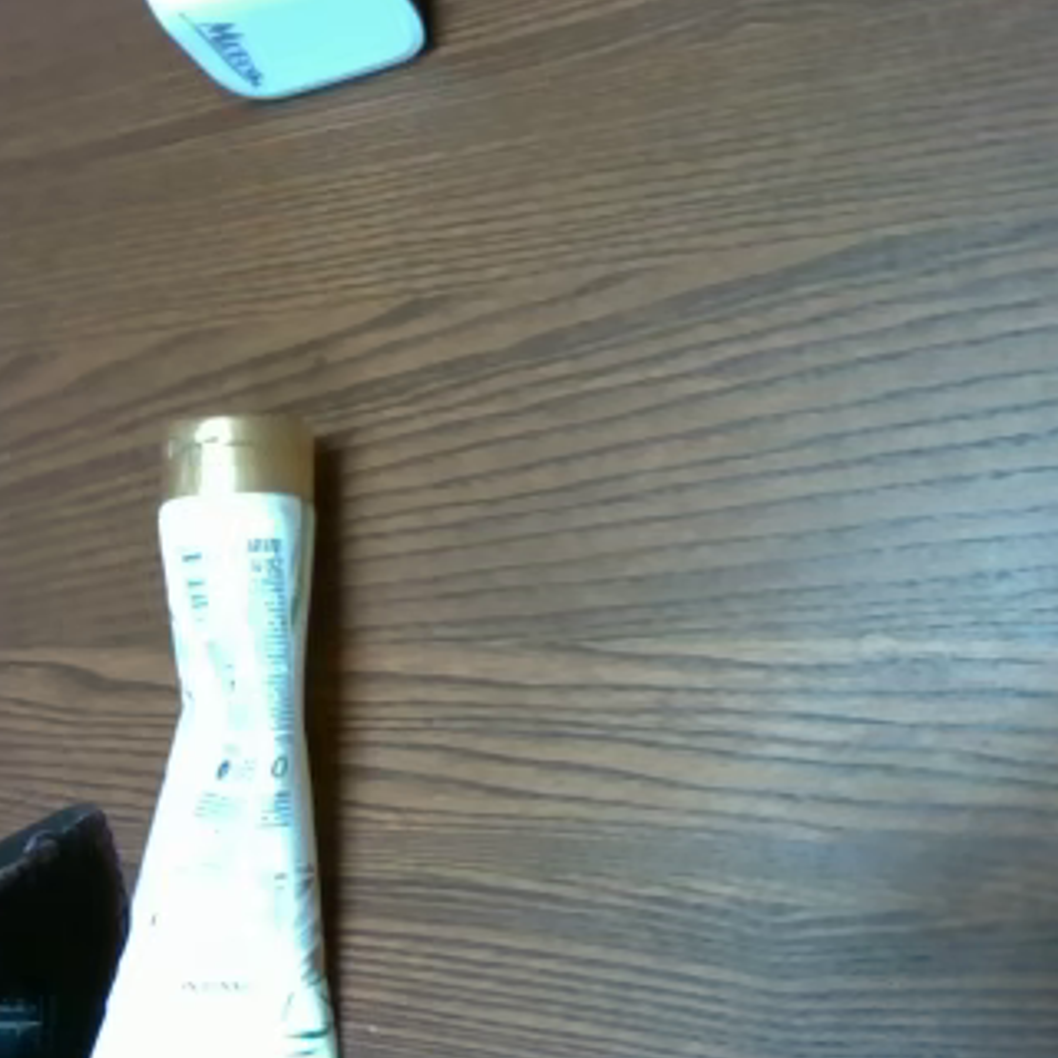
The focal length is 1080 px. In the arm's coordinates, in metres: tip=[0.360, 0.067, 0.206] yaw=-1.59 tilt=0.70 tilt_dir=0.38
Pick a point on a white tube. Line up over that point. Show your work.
White tube: pixel (223, 986)
Spot straight below the gripper: (882, 756)
Gap right in the picture ~ -0.187 m
Gap up in the picture ~ -0.068 m
Picture right, in the arm's axes = (cos(yaw), sin(yaw)) = (cos(-1.59), sin(-1.59)) = (-0.019, -1.000)
Picture up, in the arm's axes = (-sin(yaw), cos(yaw)) = (1.000, -0.019)
Move = gap right * picture right + gap up * picture up = -0.187 * (-0.019, -1.000) + (-0.068) * (1.000, -0.019) = (-0.064, 0.188) m
New position = tip + move = (0.360, 0.067) + (-0.064, 0.188) = (0.296, 0.255) m
Distance to move = sqrt((-0.064)**2 + 0.188**2) = 0.199 m
Lined up already (within 0.02 m)? 0.199 >= 0.02, so no
